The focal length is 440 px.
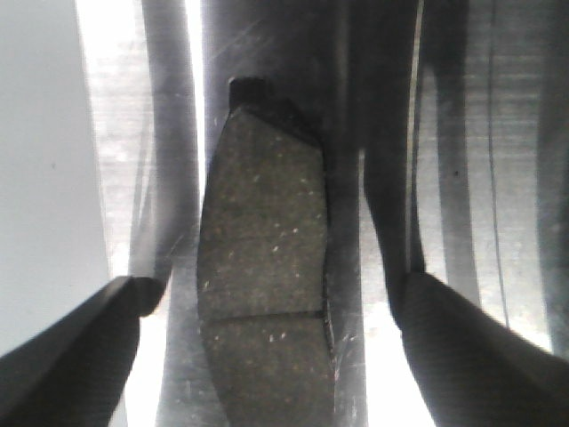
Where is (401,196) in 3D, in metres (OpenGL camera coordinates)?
(0.033, 0.000, -0.115)

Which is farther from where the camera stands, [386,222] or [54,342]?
[386,222]

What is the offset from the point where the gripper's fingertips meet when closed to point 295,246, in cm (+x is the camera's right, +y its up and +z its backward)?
(0.5, 1.7, 1.2)

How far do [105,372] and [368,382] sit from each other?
74 mm

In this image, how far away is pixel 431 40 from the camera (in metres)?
0.106

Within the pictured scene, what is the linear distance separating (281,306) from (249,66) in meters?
0.062

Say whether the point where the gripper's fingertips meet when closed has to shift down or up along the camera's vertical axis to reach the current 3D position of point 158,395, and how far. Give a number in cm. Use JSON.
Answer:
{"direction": "down", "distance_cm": 3.1}

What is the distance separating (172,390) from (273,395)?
35 mm

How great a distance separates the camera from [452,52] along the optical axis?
0.108m

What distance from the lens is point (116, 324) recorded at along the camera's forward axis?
0.101 metres

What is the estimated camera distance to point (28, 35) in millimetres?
122

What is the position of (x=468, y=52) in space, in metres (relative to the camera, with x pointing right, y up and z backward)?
(0.048, 0.035, -0.110)

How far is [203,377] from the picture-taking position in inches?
5.24

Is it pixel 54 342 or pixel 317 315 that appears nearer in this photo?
pixel 54 342

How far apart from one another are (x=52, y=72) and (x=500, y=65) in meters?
0.119

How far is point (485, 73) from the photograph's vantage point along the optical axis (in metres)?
0.111

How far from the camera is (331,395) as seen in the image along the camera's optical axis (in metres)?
0.116

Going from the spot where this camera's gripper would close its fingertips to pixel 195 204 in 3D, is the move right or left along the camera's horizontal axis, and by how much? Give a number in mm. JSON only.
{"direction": "left", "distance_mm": 22}

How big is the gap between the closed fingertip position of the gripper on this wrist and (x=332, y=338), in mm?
20

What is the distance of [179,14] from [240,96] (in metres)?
0.026

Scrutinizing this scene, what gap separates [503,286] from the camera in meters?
0.119

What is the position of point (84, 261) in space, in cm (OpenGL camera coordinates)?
(-5.9, -2.1, -13.5)

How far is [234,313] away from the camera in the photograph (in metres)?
0.114

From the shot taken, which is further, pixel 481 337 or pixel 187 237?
pixel 187 237

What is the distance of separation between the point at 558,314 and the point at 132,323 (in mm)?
113
